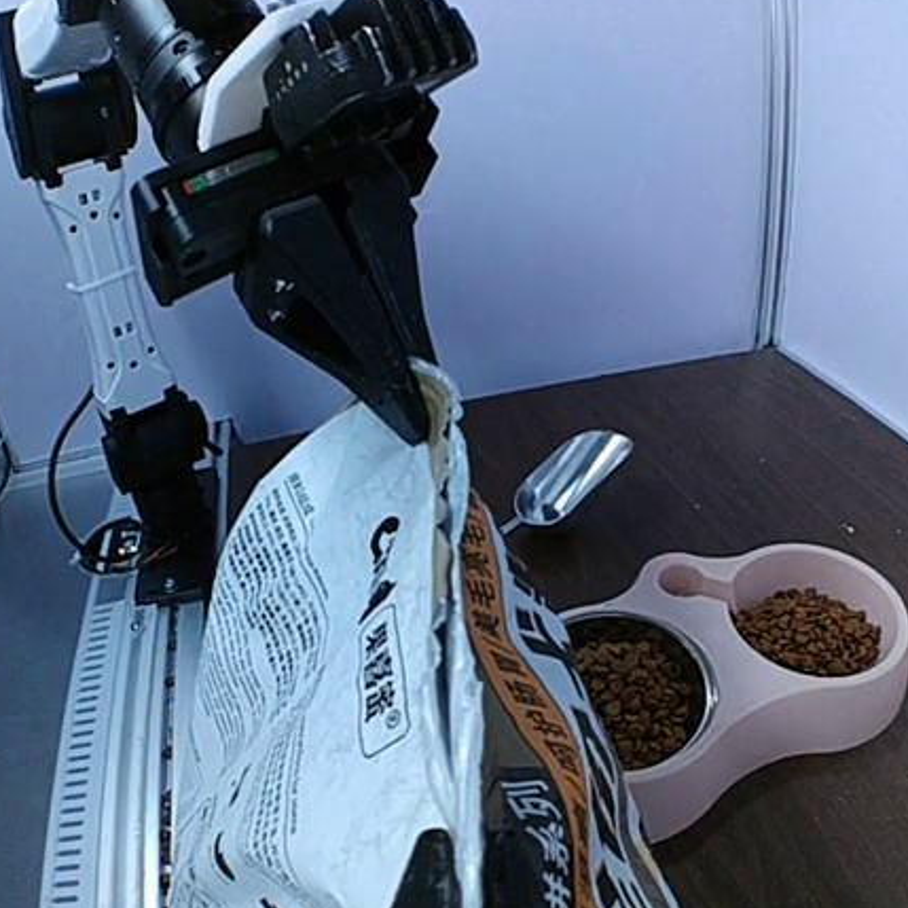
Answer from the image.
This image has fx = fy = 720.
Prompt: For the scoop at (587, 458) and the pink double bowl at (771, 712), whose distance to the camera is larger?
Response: The scoop

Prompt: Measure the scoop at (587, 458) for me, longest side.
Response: 11.4 cm

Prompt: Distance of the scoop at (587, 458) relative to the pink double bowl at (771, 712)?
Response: 27.6 cm

